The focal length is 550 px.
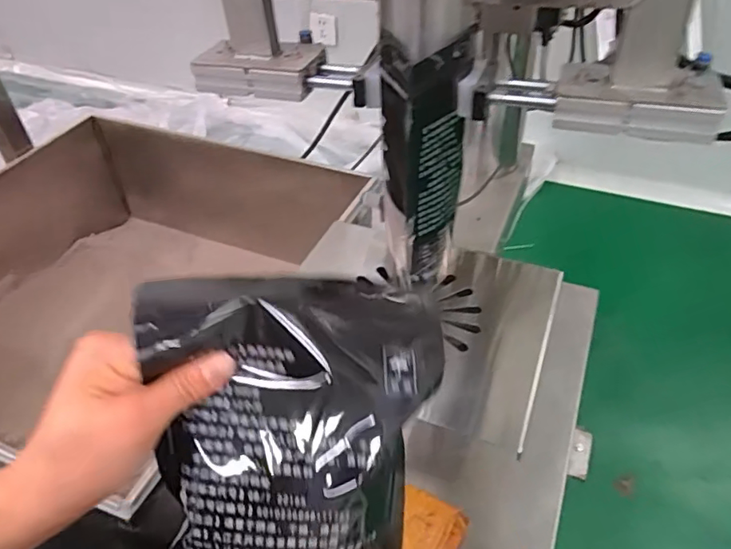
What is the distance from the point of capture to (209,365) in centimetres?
28.7

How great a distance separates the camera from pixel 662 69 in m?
0.39

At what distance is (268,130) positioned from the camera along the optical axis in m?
2.04

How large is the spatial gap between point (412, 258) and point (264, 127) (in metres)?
1.66

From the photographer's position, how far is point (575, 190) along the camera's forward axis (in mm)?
1683

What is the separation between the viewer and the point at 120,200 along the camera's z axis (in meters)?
1.46

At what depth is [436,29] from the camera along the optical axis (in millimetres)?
401

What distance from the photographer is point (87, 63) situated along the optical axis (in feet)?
8.32

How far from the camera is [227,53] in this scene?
1.664 ft

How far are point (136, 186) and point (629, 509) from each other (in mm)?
1308

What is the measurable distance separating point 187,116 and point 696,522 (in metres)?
1.93

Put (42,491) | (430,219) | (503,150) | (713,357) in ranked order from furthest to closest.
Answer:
1. (713,357)
2. (503,150)
3. (430,219)
4. (42,491)

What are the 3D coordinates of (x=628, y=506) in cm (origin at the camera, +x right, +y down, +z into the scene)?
(43.2, 38.1, 90.9)

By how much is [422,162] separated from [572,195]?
132.4cm

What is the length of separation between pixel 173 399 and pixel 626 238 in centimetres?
146.3

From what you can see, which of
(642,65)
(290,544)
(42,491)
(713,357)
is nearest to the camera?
(42,491)

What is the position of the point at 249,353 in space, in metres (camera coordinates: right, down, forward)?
(-0.062, 0.042, 0.295)

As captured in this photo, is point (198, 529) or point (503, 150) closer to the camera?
point (198, 529)

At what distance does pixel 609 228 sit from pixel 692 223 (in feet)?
0.82

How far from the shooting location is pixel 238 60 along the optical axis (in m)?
0.49

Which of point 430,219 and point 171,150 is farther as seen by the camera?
point 171,150

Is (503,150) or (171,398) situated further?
(503,150)

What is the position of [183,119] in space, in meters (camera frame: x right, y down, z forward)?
(-0.670, -0.573, 2.039)
